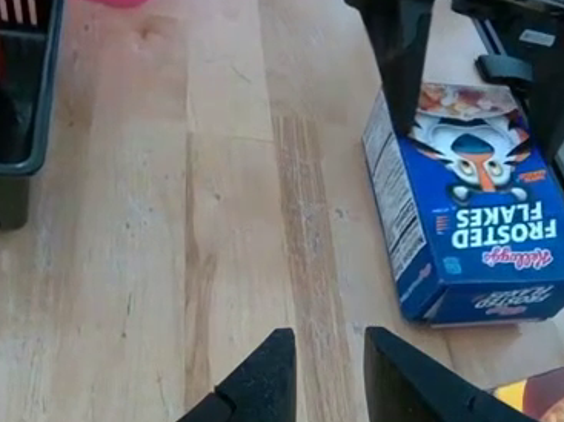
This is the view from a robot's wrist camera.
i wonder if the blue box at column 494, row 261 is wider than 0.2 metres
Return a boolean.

false

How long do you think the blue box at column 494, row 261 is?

approx. 0.122 metres

